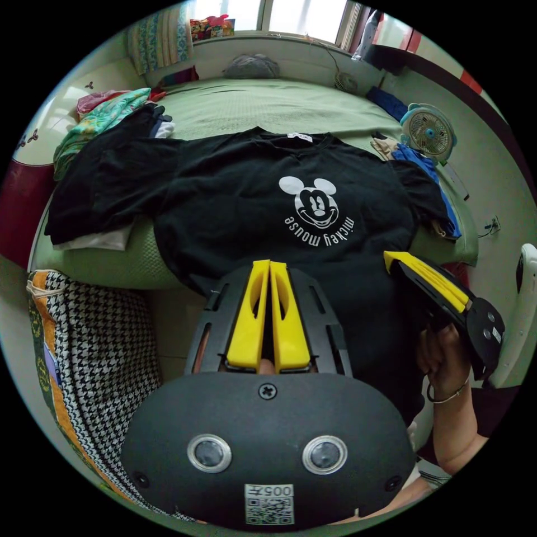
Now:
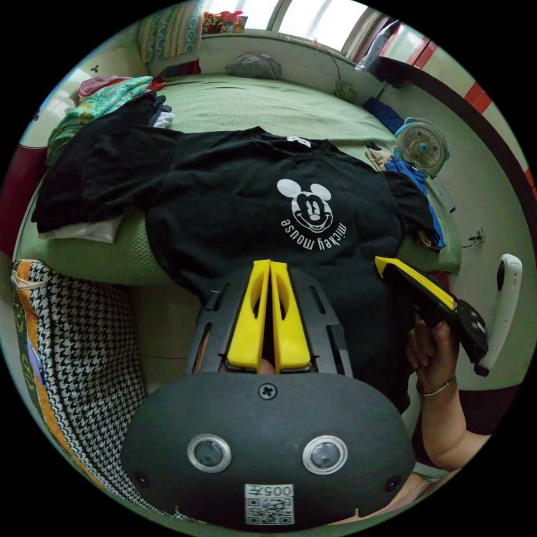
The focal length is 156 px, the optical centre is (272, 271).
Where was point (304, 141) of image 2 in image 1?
[305, 137]
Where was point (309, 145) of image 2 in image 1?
[310, 140]
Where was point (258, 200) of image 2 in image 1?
[260, 200]
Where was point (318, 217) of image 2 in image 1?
[323, 213]
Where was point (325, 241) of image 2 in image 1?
[331, 236]
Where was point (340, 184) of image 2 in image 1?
[345, 177]
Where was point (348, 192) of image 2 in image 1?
[354, 184]
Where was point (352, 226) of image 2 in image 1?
[360, 219]
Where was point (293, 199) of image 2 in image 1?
[296, 196]
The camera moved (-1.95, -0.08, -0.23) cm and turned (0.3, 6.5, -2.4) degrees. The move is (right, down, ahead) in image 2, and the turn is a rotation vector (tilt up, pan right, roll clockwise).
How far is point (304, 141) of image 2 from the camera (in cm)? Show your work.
Same point in image 1: (305, 137)
Lens distortion: too large to triangulate
Depth ≈ 30.4 cm
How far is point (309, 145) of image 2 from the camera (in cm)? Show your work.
Same point in image 1: (310, 140)
Lens distortion: too large to triangulate
Depth ≈ 30.8 cm
